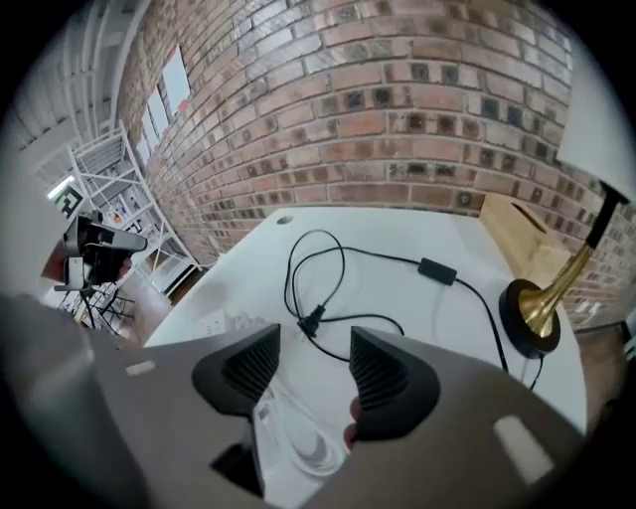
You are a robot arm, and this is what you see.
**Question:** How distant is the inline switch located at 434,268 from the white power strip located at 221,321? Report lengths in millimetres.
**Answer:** roughly 350 mm

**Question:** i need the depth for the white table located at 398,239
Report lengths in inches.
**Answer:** roughly 12 in

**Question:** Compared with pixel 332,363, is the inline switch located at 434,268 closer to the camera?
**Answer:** no

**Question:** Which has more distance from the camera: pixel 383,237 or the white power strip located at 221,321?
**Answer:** pixel 383,237

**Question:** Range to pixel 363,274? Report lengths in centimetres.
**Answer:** roughly 24 cm

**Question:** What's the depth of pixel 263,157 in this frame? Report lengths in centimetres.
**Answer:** roughly 45 cm

